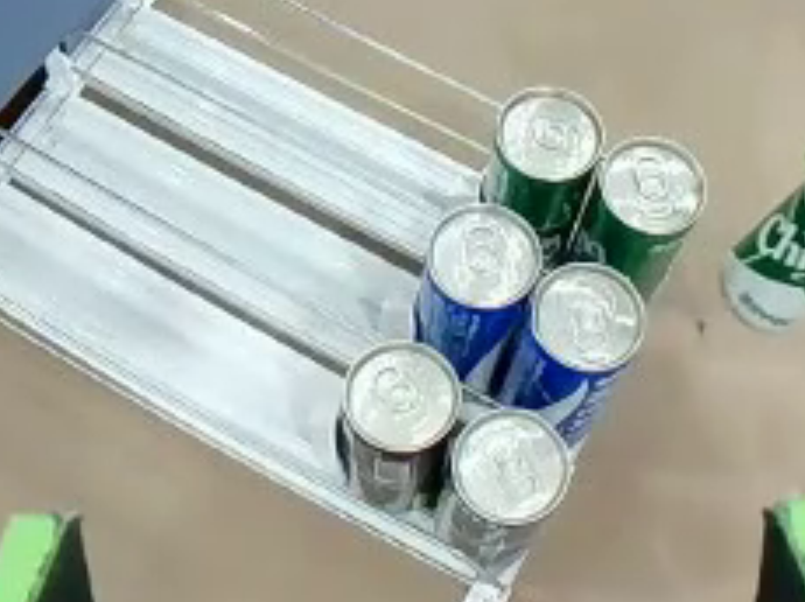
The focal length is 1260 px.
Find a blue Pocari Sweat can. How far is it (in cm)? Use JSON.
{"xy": [582, 330], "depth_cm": 54.5}
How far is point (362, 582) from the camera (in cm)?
62.0
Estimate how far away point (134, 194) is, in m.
0.712
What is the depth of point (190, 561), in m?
0.618
